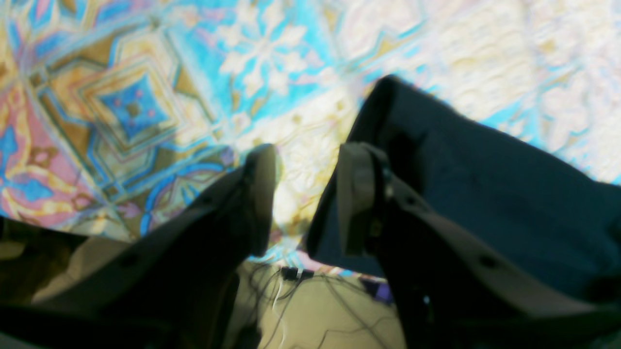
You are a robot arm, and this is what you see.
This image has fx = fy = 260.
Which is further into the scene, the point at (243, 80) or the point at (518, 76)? The point at (518, 76)
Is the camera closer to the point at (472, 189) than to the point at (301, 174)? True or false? False
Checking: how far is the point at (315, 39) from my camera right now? 18.4 cm
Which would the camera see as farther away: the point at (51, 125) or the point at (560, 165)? The point at (560, 165)
